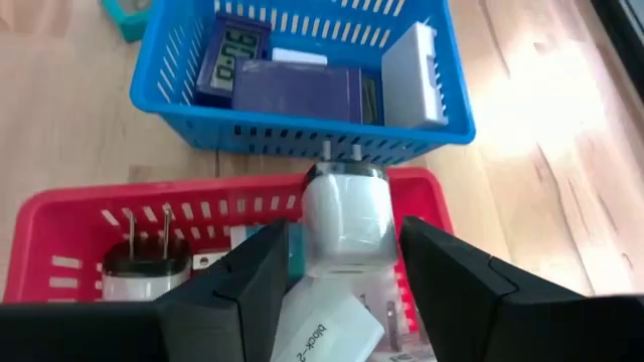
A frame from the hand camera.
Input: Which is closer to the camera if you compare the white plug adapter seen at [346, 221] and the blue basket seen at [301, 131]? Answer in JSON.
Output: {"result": "white plug adapter"}
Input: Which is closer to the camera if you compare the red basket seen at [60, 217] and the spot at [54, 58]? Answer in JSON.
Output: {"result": "red basket seen at [60, 217]"}
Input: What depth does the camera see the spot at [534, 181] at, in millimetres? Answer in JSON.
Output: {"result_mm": 234}
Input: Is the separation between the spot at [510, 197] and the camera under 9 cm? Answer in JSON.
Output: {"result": false}
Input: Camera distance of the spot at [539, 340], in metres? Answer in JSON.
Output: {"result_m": 0.051}
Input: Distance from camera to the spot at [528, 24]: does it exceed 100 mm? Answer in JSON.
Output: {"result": true}
